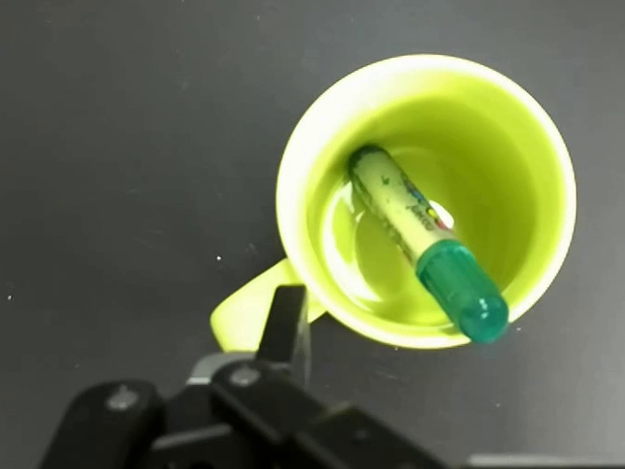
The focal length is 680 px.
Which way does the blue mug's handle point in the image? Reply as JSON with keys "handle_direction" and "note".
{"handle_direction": "lower left", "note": "the mug is yellow-green, not blue"}
From where this photo was taken, how far away is the green marker at (420, 232)? Measure in inches.
Approximately 8.3 inches.
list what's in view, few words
Mug, marker, gripper, dark tabletop
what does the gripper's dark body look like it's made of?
Black plastic or metal
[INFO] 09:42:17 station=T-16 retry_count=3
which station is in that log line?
The station is T-16.
